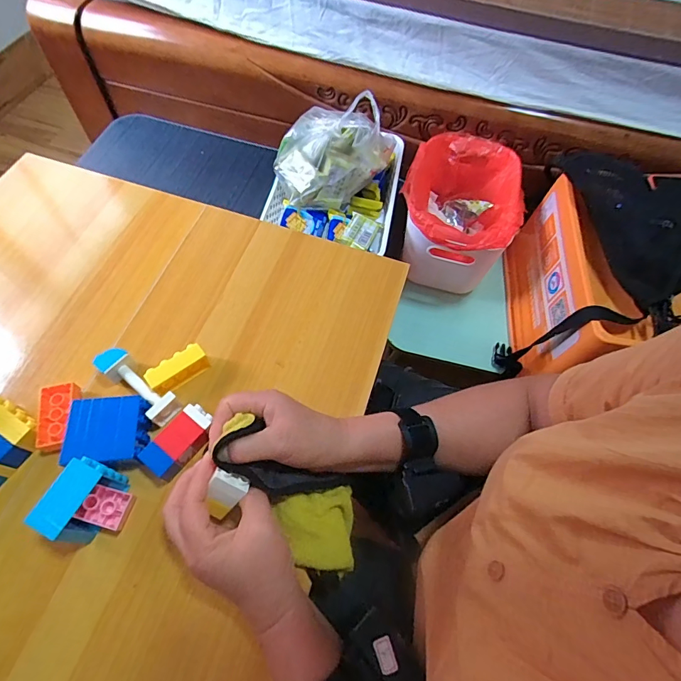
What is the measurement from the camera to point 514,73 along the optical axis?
2.455ft

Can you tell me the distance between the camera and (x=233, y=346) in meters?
0.49

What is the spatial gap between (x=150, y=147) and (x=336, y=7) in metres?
0.47

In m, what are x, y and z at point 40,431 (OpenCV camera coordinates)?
(-0.298, 0.090, 0.413)

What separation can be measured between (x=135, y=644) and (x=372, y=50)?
91.8cm

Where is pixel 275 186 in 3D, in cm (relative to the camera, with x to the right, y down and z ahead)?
(-11.3, -26.5, 71.4)

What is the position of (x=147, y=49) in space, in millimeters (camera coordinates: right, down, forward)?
(-381, -575, 810)

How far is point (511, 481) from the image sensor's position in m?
0.31

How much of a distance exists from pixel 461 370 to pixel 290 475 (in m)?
0.44

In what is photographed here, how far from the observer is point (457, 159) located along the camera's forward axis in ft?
2.68

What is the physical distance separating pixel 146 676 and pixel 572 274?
2.279 ft

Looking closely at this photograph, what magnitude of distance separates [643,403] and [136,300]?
1.674 feet

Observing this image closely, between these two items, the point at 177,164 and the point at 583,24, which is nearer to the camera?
the point at 583,24

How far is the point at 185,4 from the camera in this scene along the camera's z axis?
778 millimetres

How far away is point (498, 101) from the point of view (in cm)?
75.9

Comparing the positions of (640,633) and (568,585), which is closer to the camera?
(640,633)

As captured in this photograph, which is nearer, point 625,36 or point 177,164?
point 625,36

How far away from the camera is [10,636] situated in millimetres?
361

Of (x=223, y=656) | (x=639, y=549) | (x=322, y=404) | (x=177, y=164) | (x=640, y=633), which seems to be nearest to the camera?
(x=640, y=633)

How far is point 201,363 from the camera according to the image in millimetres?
466

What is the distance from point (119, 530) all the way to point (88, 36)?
0.96 meters

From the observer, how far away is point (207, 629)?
0.37 meters

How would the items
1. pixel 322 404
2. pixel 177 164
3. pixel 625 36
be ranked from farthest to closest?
pixel 177 164
pixel 625 36
pixel 322 404
